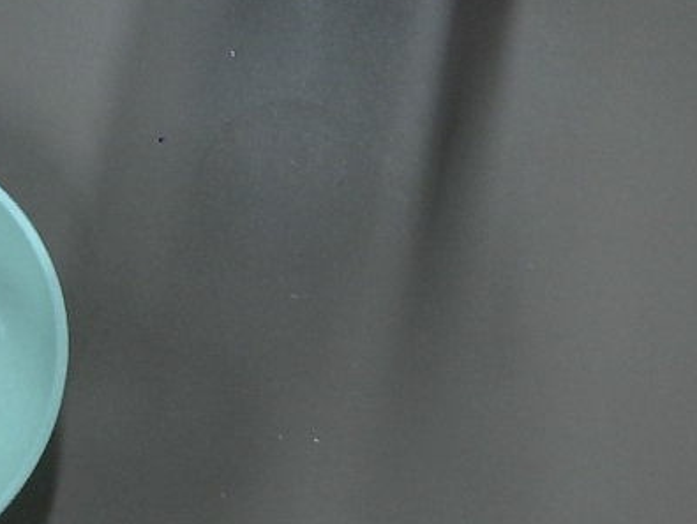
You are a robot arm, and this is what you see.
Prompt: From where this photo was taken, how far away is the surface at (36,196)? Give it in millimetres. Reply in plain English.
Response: Maybe 292 millimetres.

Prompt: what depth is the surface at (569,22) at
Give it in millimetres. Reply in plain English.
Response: The depth is 335 millimetres.

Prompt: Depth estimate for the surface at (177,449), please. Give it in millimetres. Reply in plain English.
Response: Its depth is about 286 millimetres.

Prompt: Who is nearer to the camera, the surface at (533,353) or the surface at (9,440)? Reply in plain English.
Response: Looks like the surface at (9,440).

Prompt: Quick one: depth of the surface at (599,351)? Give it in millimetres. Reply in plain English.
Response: Around 315 millimetres.

